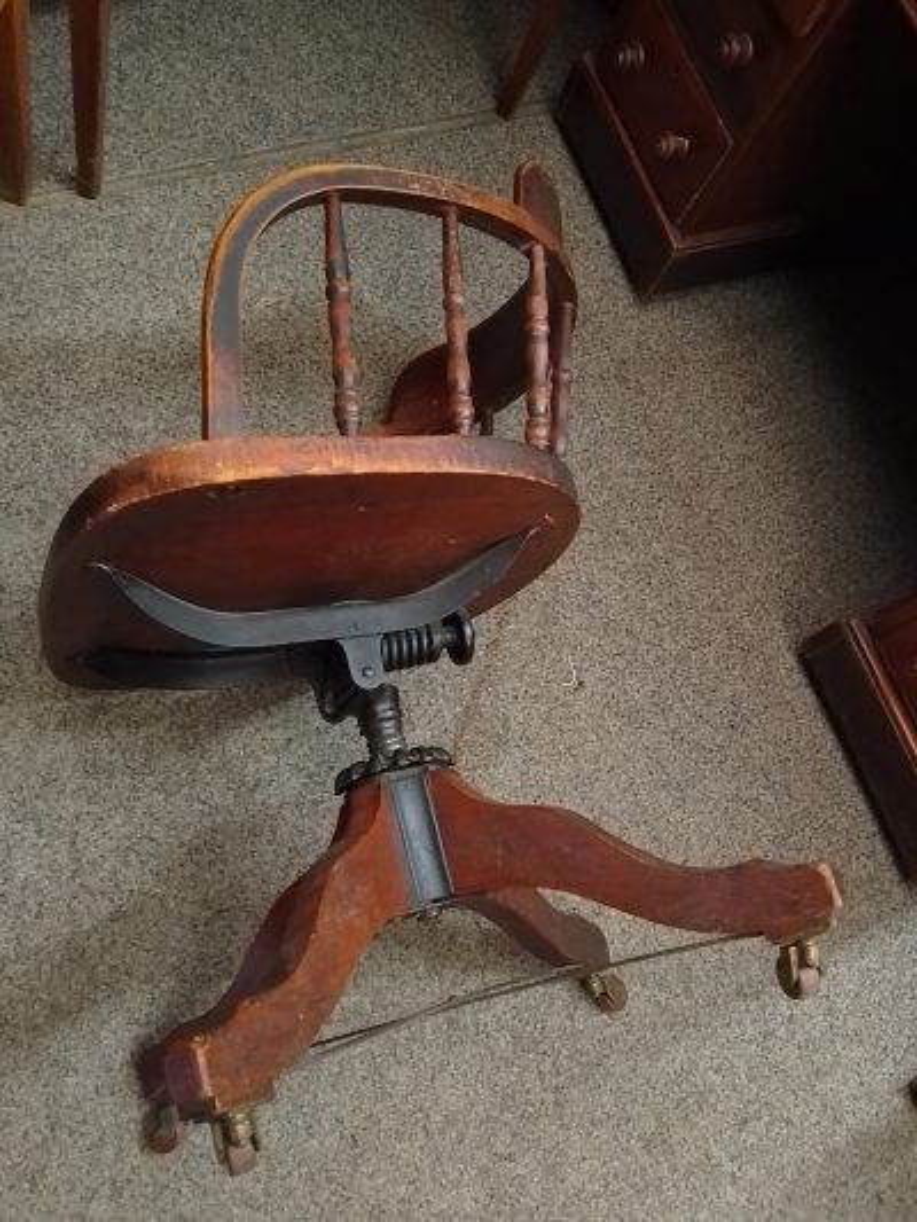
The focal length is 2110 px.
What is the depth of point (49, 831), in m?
1.910
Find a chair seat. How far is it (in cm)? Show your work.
Pixel: (292, 533)
Edge pixels: (44, 574), (571, 487)
Apparent span = sqrt((571 - 44)^2 + (574 - 487)^2) = 534 px
Actual span: about 38.8 cm
Depth = focal length * actual span / apparent span = 2110 * 38.8 / 534 = 153.3 cm
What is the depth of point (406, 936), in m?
1.987
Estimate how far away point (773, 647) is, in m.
2.223
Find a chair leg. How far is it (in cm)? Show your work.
Pixel: (622, 870)
Edge pixels: (439, 828), (833, 915)
Apparent span = sqrt((833 - 439)^2 + (915 - 828)^2) = 403 px
Actual span: about 32.7 cm
Depth = focal length * actual span / apparent span = 2110 * 32.7 / 403 = 171.2 cm
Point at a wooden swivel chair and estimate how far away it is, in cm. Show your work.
Pixel: (358, 620)
Edge pixels: (248, 1163), (331, 166)
Apparent span = sqrt((331 - 248)^2 + (1163 - 166)^2) = 1000 px
Actual span: about 78.1 cm
Depth = focal length * actual span / apparent span = 2110 * 78.1 / 1000 = 164.8 cm
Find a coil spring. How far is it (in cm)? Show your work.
Pixel: (429, 643)
Edge pixels: (383, 654), (473, 633)
Apparent span = sqrt((473 - 383)^2 + (654 - 633)^2) = 92 px
Actual span: about 7.6 cm
Depth = focal length * actual span / apparent span = 2110 * 7.6 / 92 = 174.3 cm
